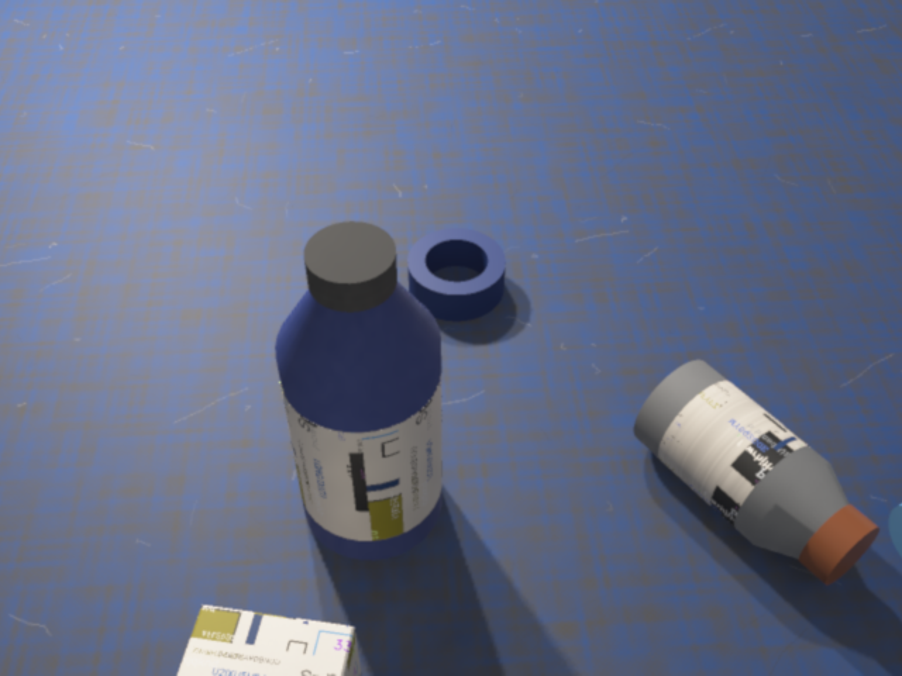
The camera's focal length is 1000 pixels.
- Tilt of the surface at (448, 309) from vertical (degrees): 0°
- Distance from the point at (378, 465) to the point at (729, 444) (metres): 0.142 m
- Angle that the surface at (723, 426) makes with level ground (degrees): 20°
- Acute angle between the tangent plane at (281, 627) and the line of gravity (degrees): 90°
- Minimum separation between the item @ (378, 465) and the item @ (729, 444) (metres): 0.085 m
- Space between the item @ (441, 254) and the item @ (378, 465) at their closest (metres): 0.081 m
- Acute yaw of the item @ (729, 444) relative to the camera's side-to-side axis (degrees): 53°
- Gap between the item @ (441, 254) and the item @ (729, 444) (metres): 0.107 m
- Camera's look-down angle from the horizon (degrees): 47°
